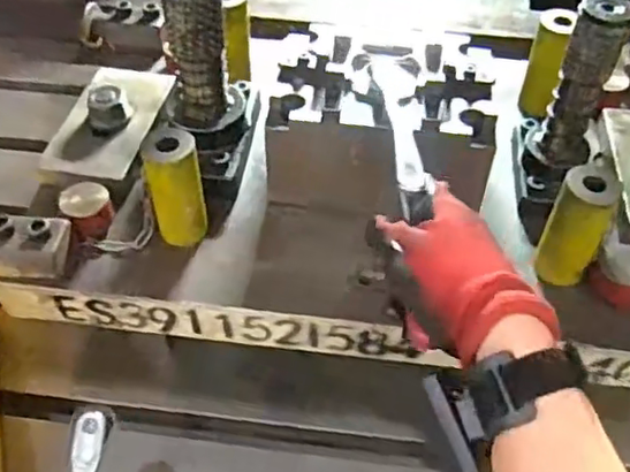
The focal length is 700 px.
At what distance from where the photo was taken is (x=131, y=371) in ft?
2.18

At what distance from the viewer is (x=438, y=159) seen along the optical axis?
0.53m

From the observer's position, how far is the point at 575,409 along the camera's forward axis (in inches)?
12.83

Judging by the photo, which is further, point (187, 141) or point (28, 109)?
point (28, 109)

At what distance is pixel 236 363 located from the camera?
2.196 feet

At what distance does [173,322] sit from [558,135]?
355 mm

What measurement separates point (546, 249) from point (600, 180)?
0.233ft

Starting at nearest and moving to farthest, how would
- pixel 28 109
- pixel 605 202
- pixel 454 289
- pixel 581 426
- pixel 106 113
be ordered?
pixel 581 426
pixel 454 289
pixel 605 202
pixel 106 113
pixel 28 109

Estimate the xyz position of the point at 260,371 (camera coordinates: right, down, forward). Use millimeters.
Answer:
(-52, 131, 673)

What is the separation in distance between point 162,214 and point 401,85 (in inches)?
8.48

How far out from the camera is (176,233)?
56.9 cm

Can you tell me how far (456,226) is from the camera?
394 mm

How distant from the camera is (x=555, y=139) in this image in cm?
59.2

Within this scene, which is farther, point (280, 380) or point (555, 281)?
point (280, 380)

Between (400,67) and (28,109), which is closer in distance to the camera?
(400,67)

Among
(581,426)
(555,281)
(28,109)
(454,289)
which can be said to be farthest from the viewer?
(28,109)

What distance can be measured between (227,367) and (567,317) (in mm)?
313

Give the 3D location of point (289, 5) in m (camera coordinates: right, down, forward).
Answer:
(-0.035, -0.316, 0.953)

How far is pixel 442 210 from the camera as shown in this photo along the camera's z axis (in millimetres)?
407

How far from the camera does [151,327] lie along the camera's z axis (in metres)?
0.56

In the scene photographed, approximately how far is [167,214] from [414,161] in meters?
0.21

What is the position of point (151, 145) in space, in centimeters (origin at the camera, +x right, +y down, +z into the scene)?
(-12.3, -6.8, 52.3)
